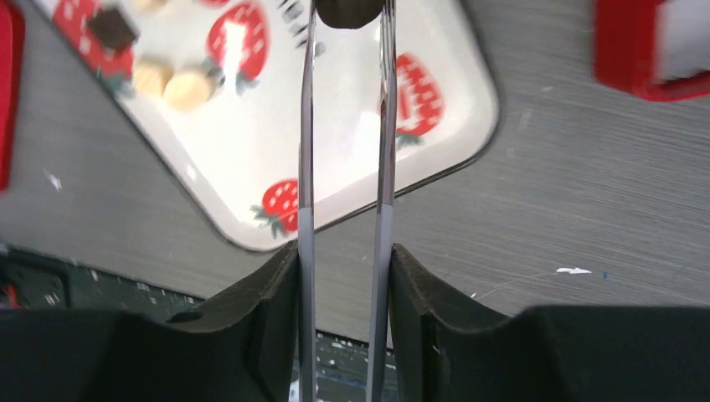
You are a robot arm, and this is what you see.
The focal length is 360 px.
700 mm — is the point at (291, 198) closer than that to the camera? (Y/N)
Y

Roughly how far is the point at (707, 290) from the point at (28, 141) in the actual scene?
62.9 cm

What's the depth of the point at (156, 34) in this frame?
27.4 cm

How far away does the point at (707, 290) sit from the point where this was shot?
31.3 cm

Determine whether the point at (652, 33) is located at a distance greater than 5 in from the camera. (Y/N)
Y

